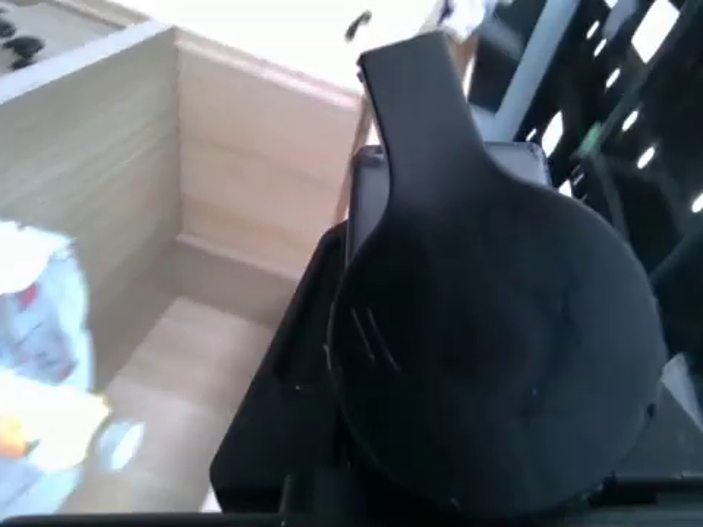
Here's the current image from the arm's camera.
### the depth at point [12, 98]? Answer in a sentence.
It's 0.398 m away.

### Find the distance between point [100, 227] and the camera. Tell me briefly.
Depth: 0.569 m.

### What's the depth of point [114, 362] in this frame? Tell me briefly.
0.689 m.

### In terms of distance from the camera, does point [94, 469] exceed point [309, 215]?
no

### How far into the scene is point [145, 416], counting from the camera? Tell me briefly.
About 0.665 m from the camera.

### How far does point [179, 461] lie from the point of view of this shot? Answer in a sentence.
Its depth is about 0.629 m.

